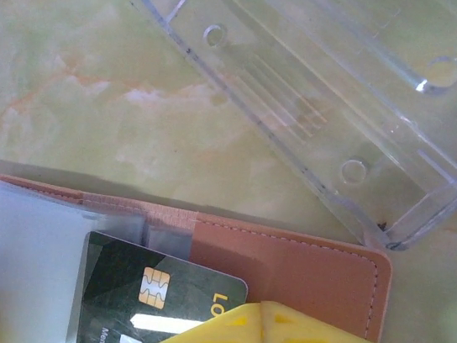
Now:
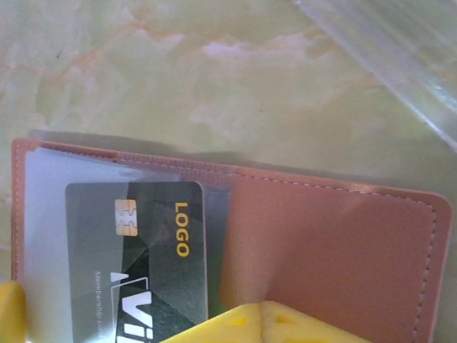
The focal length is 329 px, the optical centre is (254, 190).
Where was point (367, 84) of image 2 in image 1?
[260, 128]
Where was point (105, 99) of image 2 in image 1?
[41, 139]
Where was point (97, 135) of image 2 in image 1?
[34, 172]
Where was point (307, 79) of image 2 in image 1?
[212, 123]
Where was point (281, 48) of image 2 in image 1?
[190, 96]
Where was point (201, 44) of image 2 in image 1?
[124, 90]
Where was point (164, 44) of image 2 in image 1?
[92, 90]
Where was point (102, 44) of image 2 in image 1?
[37, 88]
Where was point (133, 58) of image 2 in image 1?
[65, 102]
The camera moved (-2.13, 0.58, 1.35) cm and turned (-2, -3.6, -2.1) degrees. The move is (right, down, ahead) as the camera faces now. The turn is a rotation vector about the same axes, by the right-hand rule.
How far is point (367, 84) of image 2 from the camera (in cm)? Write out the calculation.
Match in image 1: (260, 128)
Lens distortion: small
With the camera's turn undone = (260, 128) rotated by (2, 3.6, 2.1) degrees = (283, 116)
Shift in x = 283 - 367 = -84 px
Pixels from centre = 283 - 254 = 29 px
Depth = (focal length × move right - pixels from centre × move ahead) / shift = (329 × (-2.13) - 29 × 1.35) / (-84) = (-700.77 - 39.15) / (-84) = -739.92 / (-84) = 8.8 cm
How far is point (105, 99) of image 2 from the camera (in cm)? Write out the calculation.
Match in image 1: (41, 139)
Lens distortion: small
With the camera's turn undone = (41, 139) rotated by (2, 3.6, 2.1) degrees = (70, 122)
Shift in x = 70 - 105 = -35 px
Pixels from centre = 70 - 254 = -184 px
Depth = (focal length × move right - pixels from centre × move ahead) / shift = (329 × (-2.13) - (-184) × 1.35) / (-35) = (-700.77 - (-248.4)) / (-35) = -452.37 / (-35) = 12.9 cm
